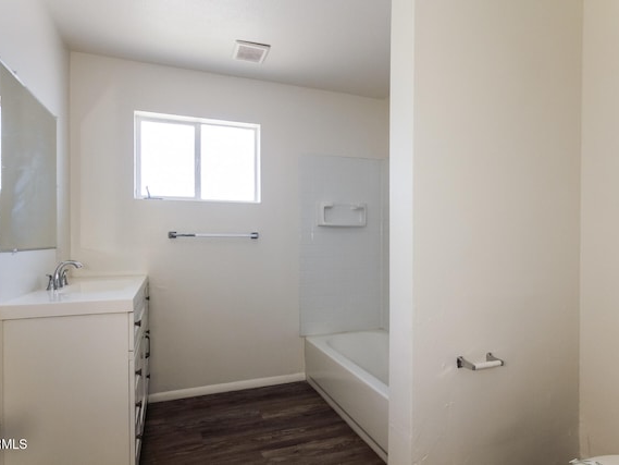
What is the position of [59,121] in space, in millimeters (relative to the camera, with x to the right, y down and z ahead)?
(-1535, -681, 2011)

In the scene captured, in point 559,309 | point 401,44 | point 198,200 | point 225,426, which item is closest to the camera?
point 401,44

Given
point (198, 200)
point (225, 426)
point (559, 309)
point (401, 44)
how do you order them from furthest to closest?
point (198, 200) → point (225, 426) → point (559, 309) → point (401, 44)

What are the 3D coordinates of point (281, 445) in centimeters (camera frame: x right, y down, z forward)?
(-17, 123, 193)

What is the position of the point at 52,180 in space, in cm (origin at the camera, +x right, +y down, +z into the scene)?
(-146, -30, 187)

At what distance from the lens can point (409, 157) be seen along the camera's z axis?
4.29 feet

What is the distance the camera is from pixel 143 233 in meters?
2.40

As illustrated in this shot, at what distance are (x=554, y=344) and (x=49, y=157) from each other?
8.97ft

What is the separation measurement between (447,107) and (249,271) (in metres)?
1.87

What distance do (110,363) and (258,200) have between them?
1606 millimetres

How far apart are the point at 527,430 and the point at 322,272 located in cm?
171

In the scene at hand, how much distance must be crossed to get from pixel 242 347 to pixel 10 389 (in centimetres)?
153

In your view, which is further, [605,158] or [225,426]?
[225,426]

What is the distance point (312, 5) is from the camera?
1829 mm

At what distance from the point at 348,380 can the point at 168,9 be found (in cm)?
240

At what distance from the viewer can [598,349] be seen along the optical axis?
1539 millimetres

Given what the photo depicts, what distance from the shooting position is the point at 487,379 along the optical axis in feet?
4.74

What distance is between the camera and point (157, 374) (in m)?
2.43

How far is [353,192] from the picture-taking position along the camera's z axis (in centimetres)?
303

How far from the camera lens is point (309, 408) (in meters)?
2.35

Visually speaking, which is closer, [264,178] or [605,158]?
[605,158]

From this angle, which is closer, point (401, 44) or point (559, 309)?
point (401, 44)

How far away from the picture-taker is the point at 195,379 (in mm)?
2530
